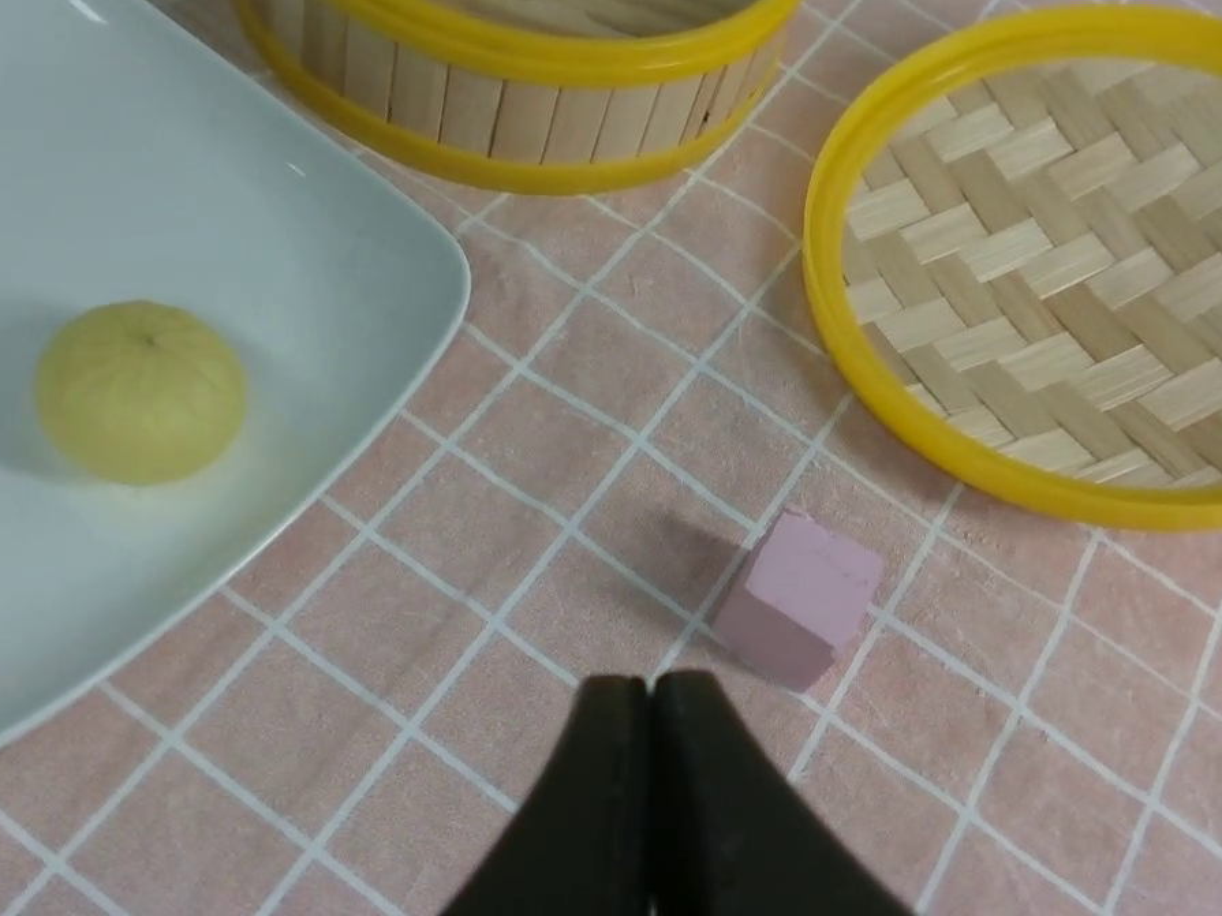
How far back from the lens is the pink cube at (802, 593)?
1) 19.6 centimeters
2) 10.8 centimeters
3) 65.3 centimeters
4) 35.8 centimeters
4

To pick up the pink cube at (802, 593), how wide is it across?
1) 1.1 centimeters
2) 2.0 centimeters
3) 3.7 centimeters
3

